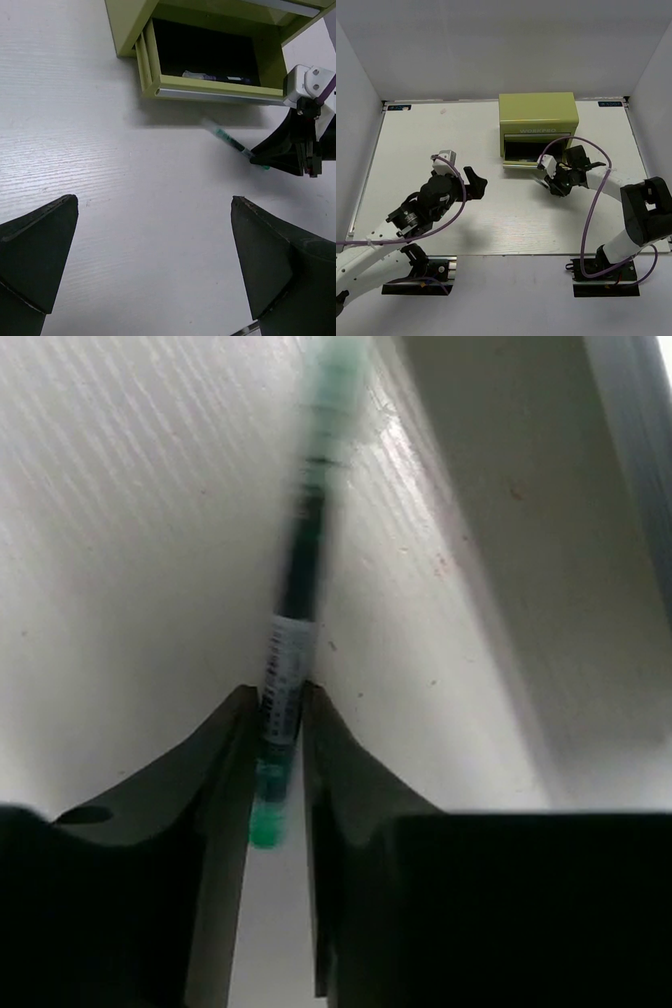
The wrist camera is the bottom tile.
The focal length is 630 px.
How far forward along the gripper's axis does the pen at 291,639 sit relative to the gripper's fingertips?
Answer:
0.005 meters
